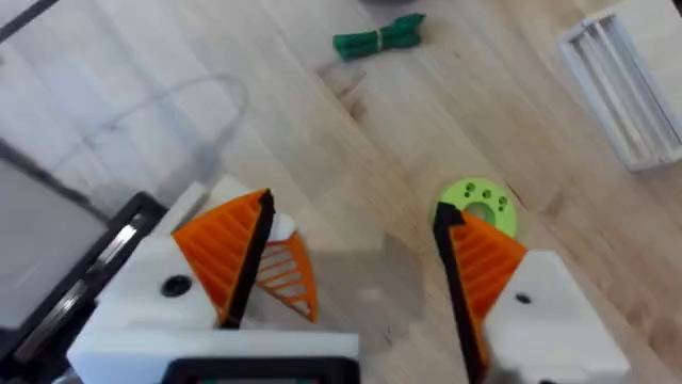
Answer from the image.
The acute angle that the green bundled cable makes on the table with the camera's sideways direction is 16°.
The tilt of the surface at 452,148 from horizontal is 0°.
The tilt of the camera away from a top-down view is 11°.
